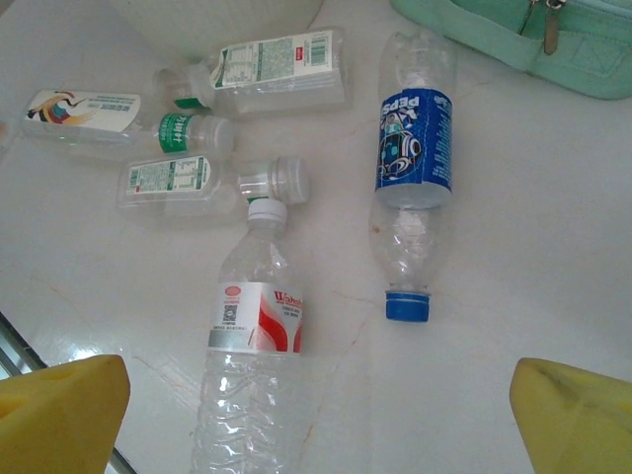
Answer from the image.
On which side should I place a label so it stays clear of the blue-labelled bottle near (413,173), left or right?
left

Which half of the picture (left or right) would you mask so that the part of the mint green case near (591,59) stays visible?
left

